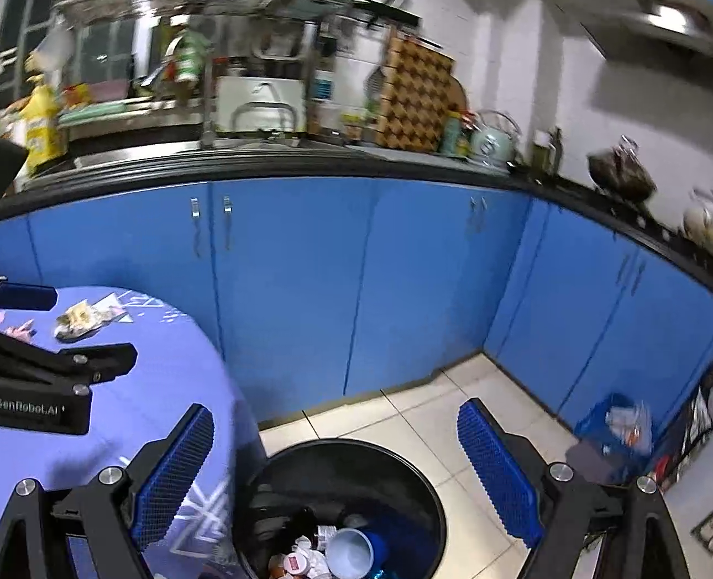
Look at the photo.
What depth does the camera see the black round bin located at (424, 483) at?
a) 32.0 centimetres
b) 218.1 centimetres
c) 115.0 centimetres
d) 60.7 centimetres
a
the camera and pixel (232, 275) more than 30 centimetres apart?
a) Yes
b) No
a
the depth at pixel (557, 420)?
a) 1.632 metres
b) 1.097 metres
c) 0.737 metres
b
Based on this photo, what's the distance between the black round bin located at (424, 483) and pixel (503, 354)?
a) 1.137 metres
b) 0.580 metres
a
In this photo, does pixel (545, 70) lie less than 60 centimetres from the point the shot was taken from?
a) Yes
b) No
b
